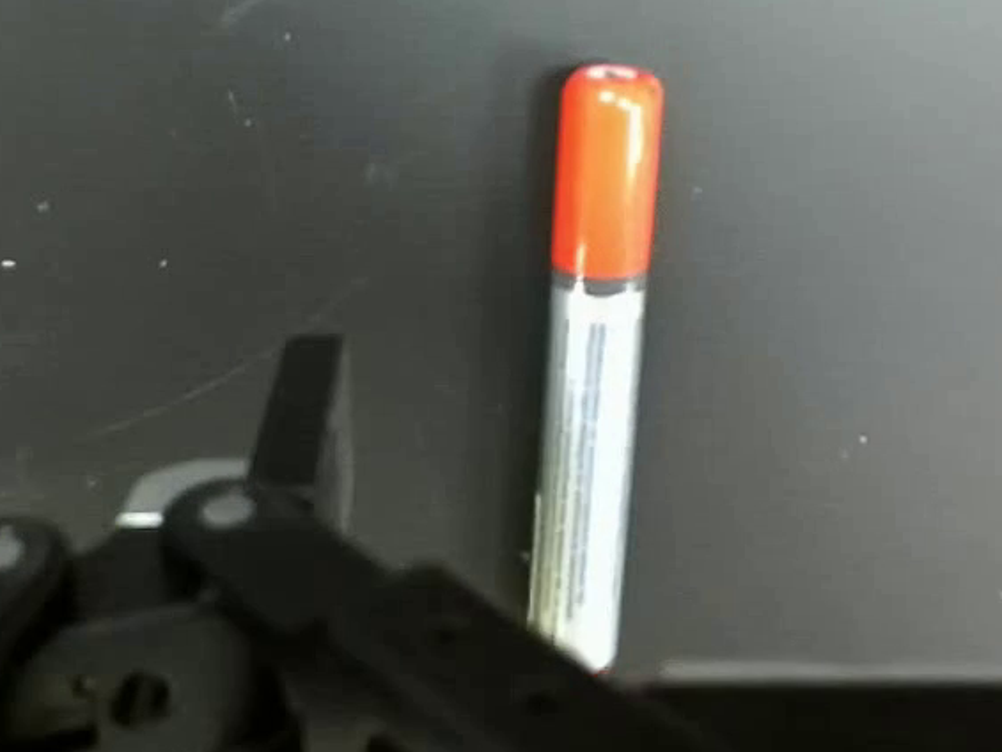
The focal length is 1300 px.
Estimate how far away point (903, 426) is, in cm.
27.3
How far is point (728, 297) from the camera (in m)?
0.259
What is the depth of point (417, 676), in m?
0.087
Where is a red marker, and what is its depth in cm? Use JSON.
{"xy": [609, 112], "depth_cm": 23.3}
